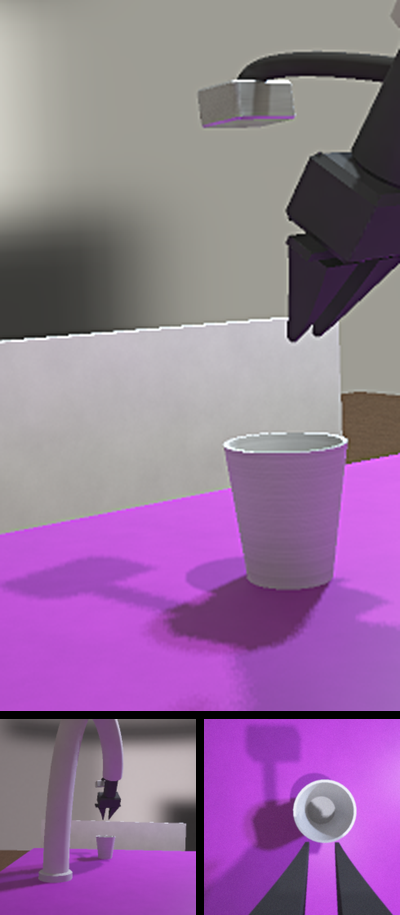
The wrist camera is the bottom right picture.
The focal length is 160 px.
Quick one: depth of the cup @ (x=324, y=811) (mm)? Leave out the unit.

278

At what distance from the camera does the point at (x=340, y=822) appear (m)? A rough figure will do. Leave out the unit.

0.23

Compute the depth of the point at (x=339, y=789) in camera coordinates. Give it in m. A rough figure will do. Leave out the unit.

0.20

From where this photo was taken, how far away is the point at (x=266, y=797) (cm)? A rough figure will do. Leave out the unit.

29

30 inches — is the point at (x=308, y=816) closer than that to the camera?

yes

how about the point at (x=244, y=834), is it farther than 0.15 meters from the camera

yes

